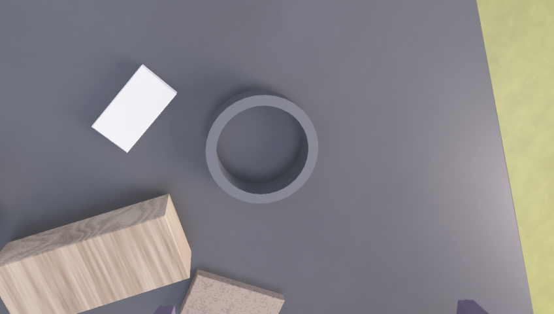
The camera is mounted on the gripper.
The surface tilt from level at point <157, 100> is 0°.
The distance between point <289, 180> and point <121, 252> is 148 mm.
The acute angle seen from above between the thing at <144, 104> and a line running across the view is 48°.
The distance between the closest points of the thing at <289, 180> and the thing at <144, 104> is 35 mm.
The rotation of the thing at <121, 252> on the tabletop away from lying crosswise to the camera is 15°.
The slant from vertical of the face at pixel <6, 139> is 90°.
